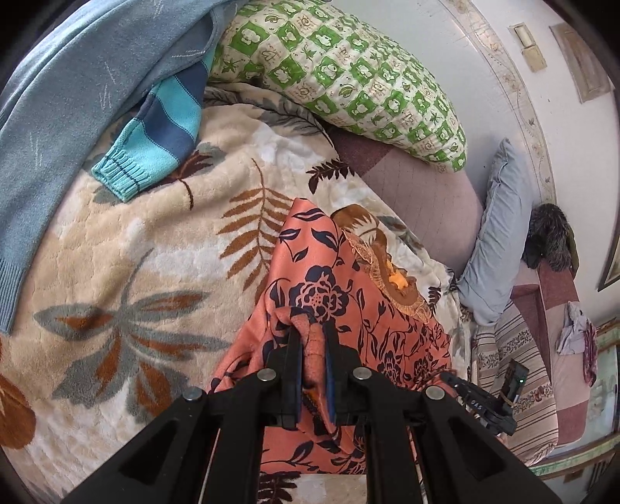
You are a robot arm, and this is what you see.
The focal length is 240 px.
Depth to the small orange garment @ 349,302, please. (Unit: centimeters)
Approximately 26.8 cm
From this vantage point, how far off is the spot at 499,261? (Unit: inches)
Approximately 20.5 in
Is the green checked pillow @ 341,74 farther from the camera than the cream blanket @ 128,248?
Yes
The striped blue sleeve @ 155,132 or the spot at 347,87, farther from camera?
The spot at 347,87
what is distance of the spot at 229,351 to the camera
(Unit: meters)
Approximately 0.182 m
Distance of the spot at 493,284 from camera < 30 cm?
No
